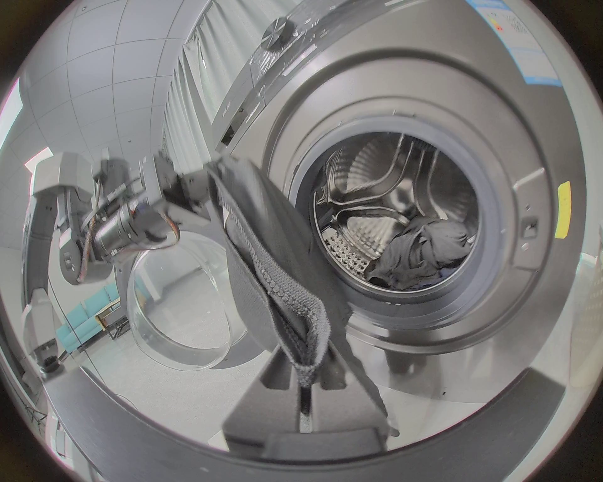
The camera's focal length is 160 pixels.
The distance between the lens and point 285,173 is 26.6 centimetres.
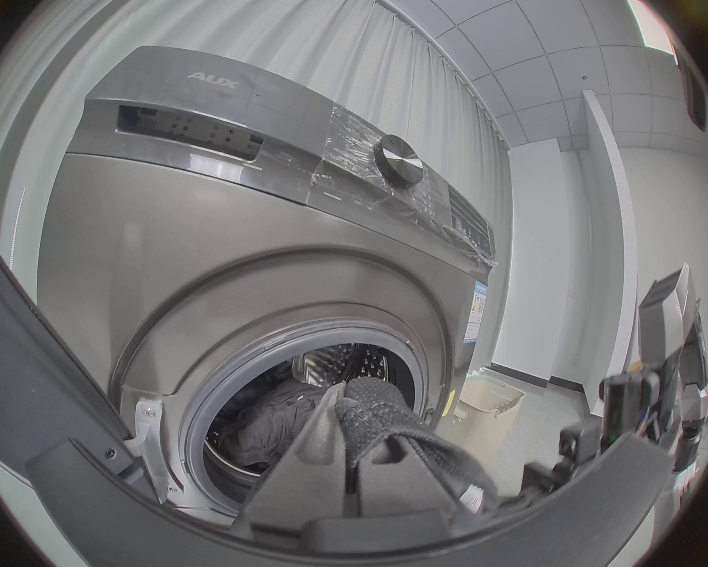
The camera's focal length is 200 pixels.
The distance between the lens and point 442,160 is 114.7 centimetres.
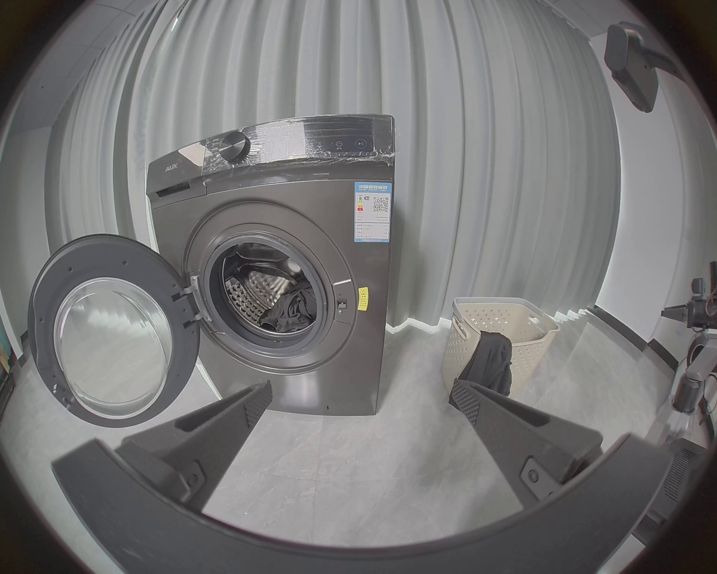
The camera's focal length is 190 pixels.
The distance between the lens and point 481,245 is 91.2 centimetres.
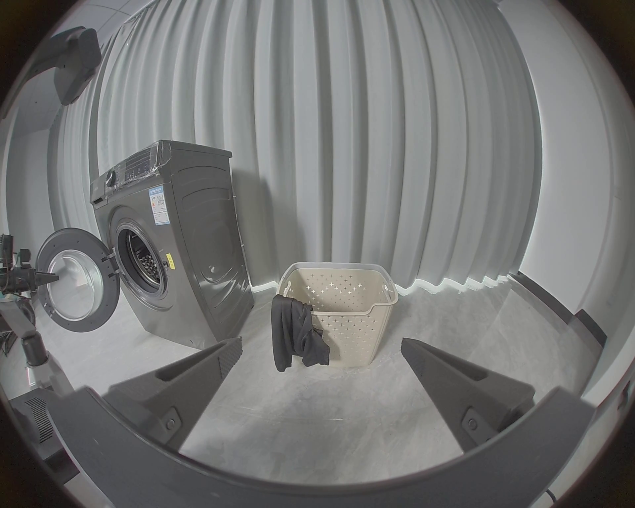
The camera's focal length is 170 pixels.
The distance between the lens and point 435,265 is 101.0 centimetres.
